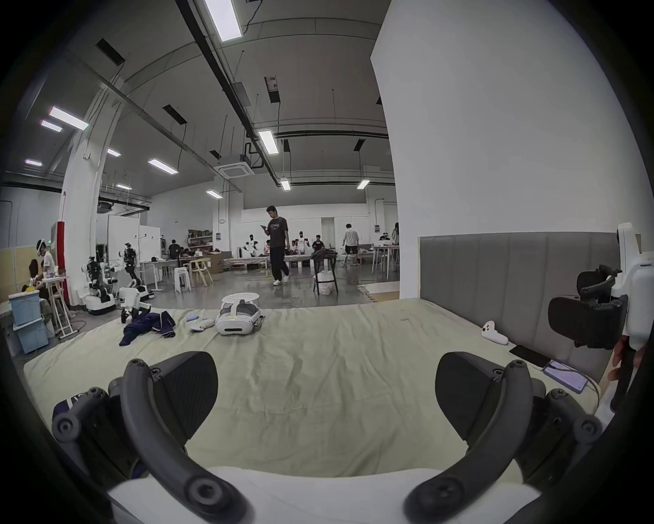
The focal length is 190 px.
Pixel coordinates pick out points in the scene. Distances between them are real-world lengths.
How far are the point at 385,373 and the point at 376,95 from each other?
21.591 feet

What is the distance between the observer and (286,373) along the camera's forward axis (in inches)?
18.97

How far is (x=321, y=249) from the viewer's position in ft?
10.751

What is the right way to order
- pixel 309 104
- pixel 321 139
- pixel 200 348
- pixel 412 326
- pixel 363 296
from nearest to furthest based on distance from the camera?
pixel 200 348 → pixel 412 326 → pixel 363 296 → pixel 309 104 → pixel 321 139

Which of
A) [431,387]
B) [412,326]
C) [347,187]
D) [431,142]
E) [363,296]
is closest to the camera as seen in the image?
[431,387]

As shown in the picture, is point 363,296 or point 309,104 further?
point 309,104

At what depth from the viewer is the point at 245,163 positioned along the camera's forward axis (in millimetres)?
4823

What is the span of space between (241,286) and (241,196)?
189.30 inches

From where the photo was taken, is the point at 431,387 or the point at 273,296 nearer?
the point at 431,387

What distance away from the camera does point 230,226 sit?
7284mm

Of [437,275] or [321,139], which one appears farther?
[321,139]

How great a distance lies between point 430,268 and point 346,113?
6080 millimetres

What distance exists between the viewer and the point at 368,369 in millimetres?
483

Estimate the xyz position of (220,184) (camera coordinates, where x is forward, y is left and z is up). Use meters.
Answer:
(7.249, 4.686, 3.418)

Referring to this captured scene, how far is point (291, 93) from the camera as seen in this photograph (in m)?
4.123

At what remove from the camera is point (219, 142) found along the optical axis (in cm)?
547.3

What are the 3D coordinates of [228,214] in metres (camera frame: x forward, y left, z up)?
(7.304, 4.133, 2.022)

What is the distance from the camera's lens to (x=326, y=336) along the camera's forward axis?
2.338 feet

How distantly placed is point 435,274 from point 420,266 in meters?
0.178

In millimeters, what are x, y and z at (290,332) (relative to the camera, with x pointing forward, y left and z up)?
(751, 150, -286)

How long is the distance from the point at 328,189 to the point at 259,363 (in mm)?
7923

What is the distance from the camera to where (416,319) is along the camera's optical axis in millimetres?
804

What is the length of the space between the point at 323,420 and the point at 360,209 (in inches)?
305.69
